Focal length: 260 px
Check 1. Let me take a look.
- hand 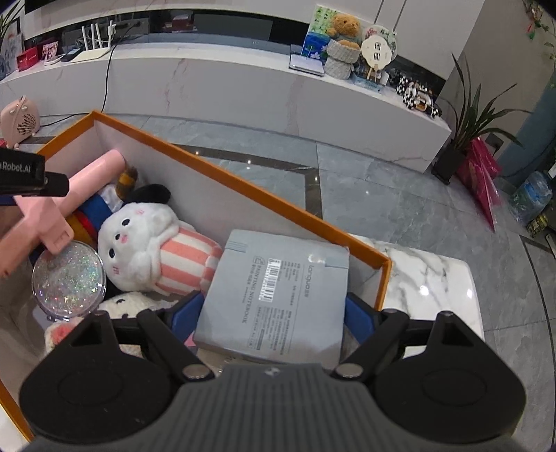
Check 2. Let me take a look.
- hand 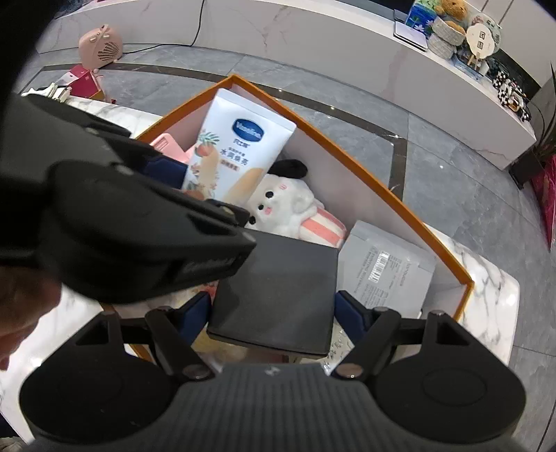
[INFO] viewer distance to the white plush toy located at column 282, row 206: 22.2 centimetres.
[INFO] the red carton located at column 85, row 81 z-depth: 52.5 centimetres.
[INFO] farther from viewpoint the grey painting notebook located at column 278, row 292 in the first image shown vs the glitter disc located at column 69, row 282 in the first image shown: The glitter disc.
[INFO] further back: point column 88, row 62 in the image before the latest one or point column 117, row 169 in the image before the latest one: Point column 88, row 62 in the image before the latest one.
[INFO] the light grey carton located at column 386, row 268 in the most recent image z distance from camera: 19.3 centimetres.
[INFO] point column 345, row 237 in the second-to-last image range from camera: 15.7 centimetres.
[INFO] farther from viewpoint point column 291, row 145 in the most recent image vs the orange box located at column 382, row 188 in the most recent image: Point column 291, row 145 in the most recent image.
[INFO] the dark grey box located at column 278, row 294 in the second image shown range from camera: 12.6 centimetres.
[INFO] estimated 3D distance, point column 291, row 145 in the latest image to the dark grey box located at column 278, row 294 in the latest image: 15.4 centimetres.
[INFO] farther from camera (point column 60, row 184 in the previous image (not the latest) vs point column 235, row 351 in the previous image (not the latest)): Point column 60, row 184 in the previous image (not the latest).
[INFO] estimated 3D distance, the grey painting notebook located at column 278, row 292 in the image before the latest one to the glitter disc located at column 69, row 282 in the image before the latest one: 15.9 centimetres.
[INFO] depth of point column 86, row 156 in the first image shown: 20.4 centimetres.
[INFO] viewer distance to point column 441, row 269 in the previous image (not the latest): 31.4 centimetres.
